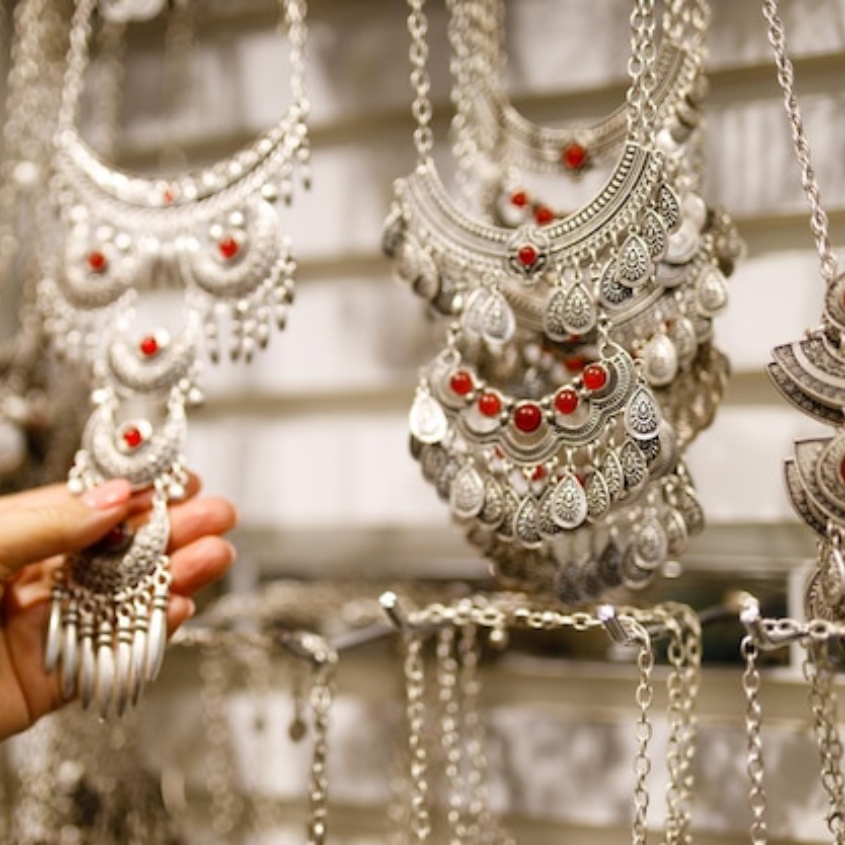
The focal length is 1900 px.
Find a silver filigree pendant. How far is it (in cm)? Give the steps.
Location: (112, 615)
Edges: (86, 706), (159, 491)
Apparent span = sqrt((159 - 86)^2 + (706 - 491)^2) = 227 px
Real span: about 7.5 cm
Distance = focal length * real span / apparent span = 1900 * 7.5 / 227 = 62.8 cm
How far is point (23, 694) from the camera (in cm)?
66.0
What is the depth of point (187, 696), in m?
0.760
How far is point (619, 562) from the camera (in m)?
0.603
